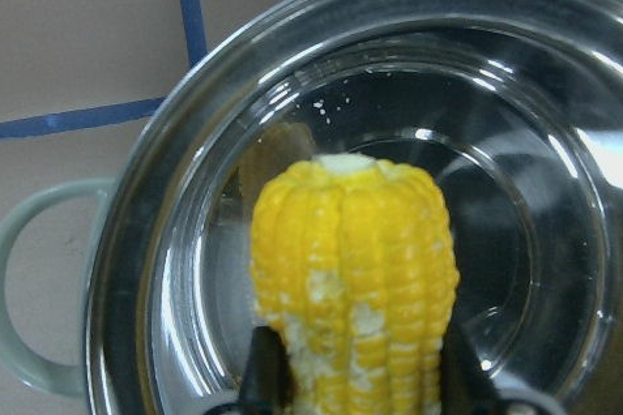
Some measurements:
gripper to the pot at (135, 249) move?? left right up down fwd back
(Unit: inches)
left 2.7 inches, up 0.8 inches and forward 1.3 inches

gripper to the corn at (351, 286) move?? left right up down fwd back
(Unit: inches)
left 0.1 inches, up 1.0 inches and back 0.5 inches

